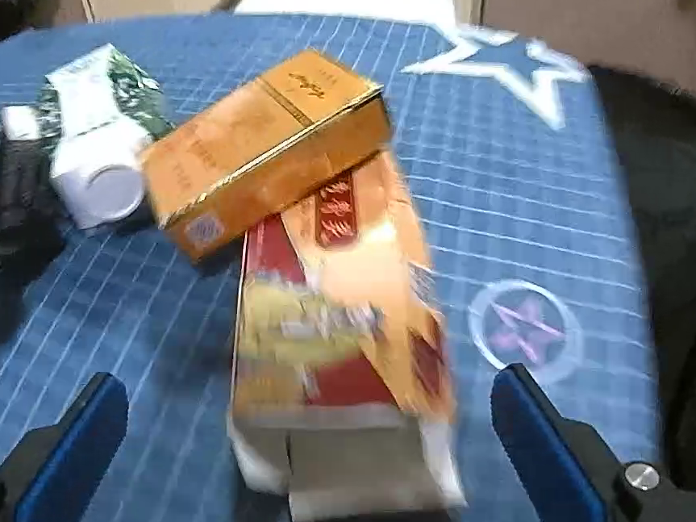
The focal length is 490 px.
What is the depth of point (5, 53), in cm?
40.3
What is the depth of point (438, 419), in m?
0.128
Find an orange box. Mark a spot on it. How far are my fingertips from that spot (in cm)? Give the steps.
Where the fingertips would meet: at (316, 382), depth ≈ 12.9 cm
Orange box: at (308, 119), depth ≈ 16.1 cm
Ahead = object depth − fingertip depth = 16.1 − 12.9 = 3.2 cm
Right of the fingertips ≈ -0.2 cm
Down from the fingertips ≈ -7.9 cm
Straight-line distance = √(ahead² + right² + down²) = √(3.2² + (-0.2)² + (-7.9)²) = 8.5 cm
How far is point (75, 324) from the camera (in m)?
0.180
